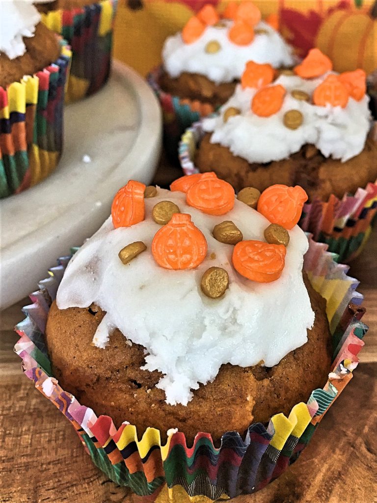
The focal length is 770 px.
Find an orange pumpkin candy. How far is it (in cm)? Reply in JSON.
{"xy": [179, 244], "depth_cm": 15.1}
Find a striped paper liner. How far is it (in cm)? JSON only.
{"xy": [203, 458], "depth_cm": 15.6}
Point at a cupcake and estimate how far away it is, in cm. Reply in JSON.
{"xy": [194, 339], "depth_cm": 14.9}
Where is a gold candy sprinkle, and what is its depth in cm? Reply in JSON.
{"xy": [214, 282], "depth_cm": 14.9}
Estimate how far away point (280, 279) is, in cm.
15.5
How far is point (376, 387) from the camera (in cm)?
18.3
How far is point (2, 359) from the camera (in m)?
0.191
